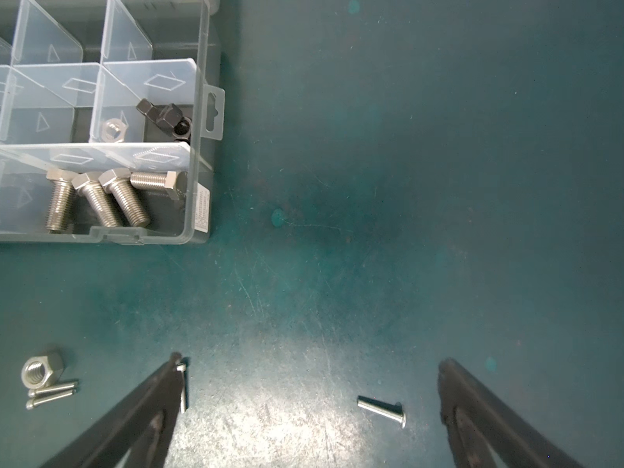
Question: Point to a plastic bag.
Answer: not found

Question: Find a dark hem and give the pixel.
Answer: not in the image

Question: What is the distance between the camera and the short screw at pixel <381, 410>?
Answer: roughly 21.6 cm

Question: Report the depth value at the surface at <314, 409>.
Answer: roughly 22.0 cm

